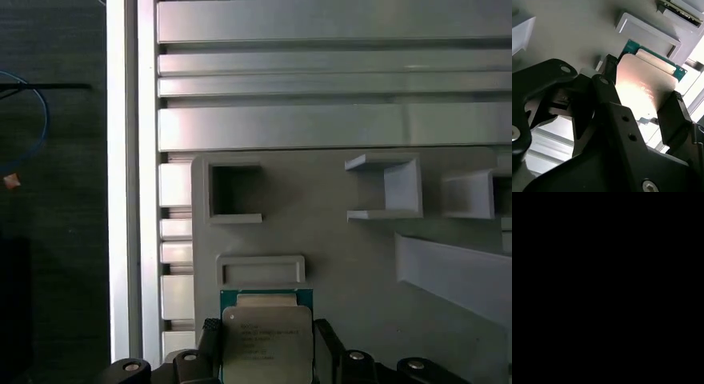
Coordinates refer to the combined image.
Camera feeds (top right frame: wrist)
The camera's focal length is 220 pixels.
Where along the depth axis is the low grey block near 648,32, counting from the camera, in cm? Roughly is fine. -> Roughly 18 cm
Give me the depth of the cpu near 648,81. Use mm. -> Roughly 146 mm
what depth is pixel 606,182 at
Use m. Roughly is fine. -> Roughly 0.07 m
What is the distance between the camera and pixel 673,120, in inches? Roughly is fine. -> Roughly 5 in
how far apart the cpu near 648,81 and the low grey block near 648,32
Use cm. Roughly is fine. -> Roughly 6 cm
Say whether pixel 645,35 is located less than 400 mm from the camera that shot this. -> Yes
